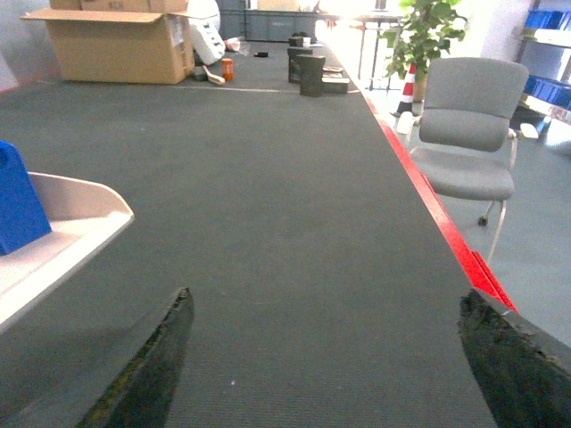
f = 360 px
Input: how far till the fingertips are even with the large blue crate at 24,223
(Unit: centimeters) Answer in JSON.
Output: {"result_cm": 17.4}
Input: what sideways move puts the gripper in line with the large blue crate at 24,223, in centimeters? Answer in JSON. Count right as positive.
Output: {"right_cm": -23.4}
